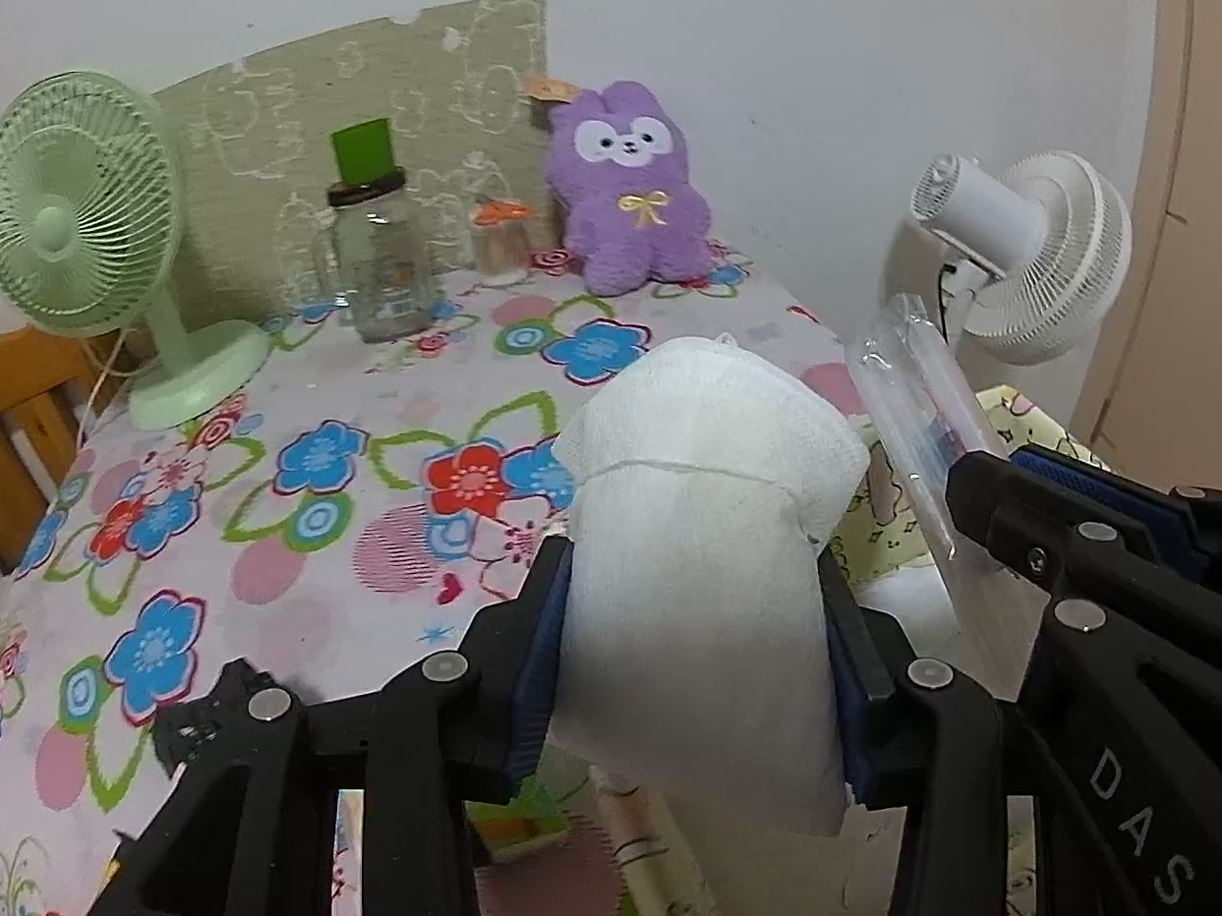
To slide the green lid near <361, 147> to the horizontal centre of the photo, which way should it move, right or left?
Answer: right
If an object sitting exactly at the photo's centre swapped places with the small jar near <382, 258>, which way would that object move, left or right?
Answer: left
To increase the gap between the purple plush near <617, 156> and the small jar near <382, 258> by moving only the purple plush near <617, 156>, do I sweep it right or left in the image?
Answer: right
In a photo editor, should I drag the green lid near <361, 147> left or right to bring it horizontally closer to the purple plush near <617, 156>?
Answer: right
